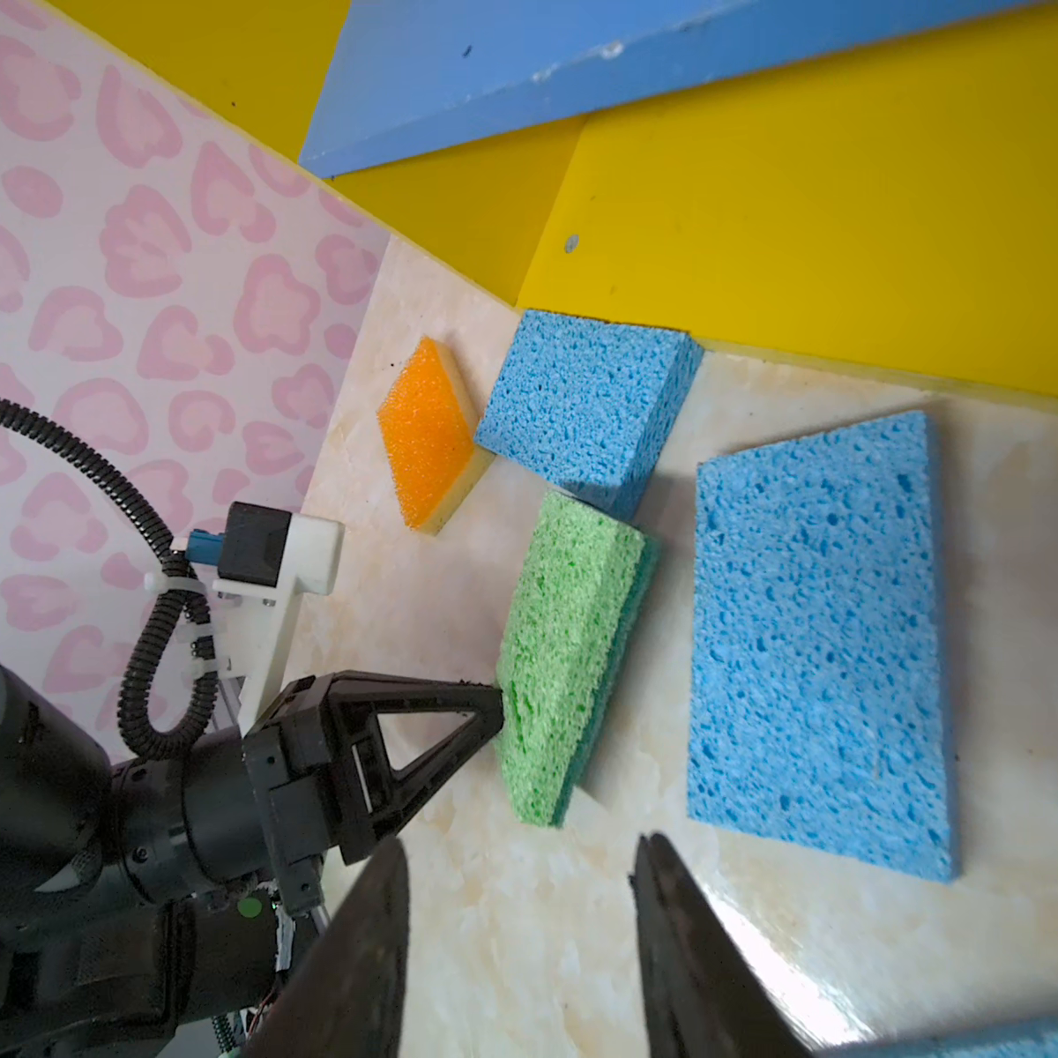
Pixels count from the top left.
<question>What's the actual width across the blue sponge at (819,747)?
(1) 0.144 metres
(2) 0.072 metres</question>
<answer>(2)</answer>
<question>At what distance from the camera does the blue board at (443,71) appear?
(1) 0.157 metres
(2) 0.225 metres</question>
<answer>(1)</answer>
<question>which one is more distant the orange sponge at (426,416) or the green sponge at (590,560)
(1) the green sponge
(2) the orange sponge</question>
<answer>(2)</answer>
